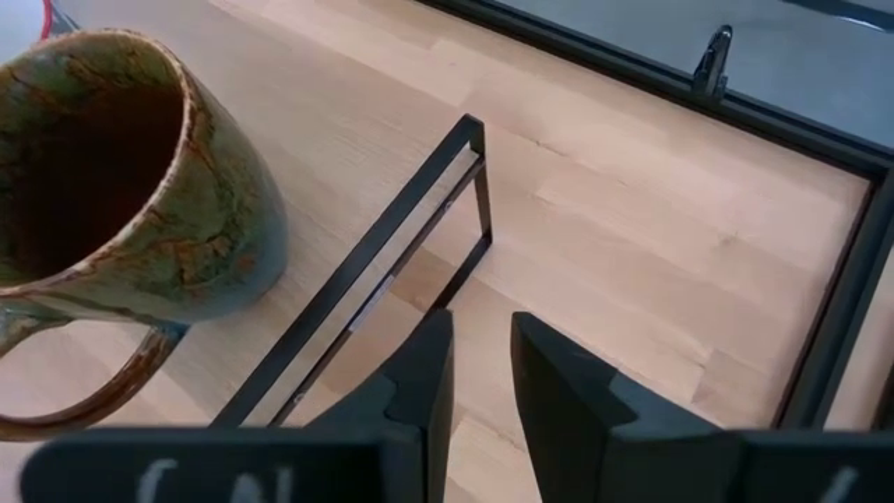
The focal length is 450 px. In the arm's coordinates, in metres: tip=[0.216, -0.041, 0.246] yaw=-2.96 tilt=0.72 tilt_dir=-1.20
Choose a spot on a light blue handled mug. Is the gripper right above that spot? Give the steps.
Light blue handled mug: at (144, 221)
Spot straight below the gripper: (514, 387)
Offset right in the picture ≈ -0.103 m
Offset up in the picture ≈ 0.035 m
Picture right, in the arm's axes = (cos(yaw), sin(yaw)) = (cos(-2.96), sin(-2.96)) = (-0.984, -0.181)
Picture up, in the arm's axes = (-sin(yaw), cos(yaw)) = (0.181, -0.984)
Move = offset right × picture right + offset up × picture up = -0.103 × (-0.984, -0.181) + 0.035 × (0.181, -0.984) = (0.108, -0.016) m
Goal = tip + move = (0.216, -0.041) + (0.108, -0.016) = (0.324, -0.057) m
Distance to move = √(0.108² + (-0.016)²) = 0.109 m
Lined up (within 0.02 m)? 0.109 ≥ 0.02, so no
